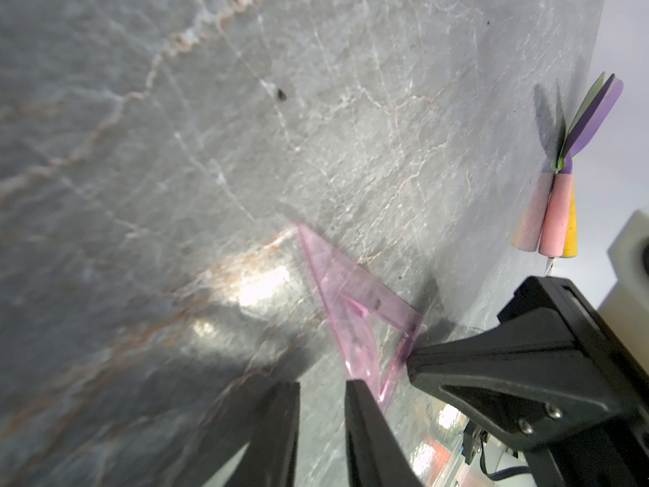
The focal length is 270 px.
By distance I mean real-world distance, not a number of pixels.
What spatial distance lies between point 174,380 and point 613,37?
564 millimetres

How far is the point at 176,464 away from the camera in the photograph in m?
0.074

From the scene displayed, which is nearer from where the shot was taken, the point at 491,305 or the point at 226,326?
the point at 226,326

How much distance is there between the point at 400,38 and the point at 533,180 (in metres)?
0.265

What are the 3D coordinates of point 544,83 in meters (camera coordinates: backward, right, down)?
(-0.236, 0.186, -0.127)

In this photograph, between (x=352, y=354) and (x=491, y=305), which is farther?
(x=491, y=305)

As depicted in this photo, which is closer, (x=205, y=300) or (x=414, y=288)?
(x=205, y=300)

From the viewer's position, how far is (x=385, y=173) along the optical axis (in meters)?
0.109

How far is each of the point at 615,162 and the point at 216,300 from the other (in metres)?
0.583

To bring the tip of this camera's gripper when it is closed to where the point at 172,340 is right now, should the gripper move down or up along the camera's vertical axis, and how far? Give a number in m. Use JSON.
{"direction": "up", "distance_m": 0.027}

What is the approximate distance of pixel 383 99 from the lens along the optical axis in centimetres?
9.9

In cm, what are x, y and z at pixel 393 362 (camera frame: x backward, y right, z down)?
(-15.1, 3.8, 6.0)

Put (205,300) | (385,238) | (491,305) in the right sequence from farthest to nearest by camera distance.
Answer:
(491,305) > (385,238) > (205,300)

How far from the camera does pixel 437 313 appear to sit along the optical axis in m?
0.180

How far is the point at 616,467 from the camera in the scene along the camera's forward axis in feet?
0.388

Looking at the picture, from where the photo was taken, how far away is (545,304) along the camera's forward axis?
0.155 meters

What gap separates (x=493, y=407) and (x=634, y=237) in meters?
0.097

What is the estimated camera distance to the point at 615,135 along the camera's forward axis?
399mm

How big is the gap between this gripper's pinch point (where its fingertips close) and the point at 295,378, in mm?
9

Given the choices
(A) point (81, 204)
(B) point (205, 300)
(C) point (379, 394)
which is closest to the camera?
(A) point (81, 204)

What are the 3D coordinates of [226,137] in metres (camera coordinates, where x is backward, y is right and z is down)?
(-0.064, -0.023, -0.023)

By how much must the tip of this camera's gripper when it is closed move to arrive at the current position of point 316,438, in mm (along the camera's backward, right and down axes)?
(-20, 0, 28)

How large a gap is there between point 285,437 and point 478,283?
0.208 m

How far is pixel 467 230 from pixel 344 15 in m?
0.149

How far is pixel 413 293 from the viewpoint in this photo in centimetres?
14.9

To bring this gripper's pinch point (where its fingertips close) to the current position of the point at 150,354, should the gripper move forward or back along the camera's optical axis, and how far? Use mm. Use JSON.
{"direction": "back", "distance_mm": 33}

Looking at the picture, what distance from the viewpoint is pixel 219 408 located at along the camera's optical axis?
0.260 feet
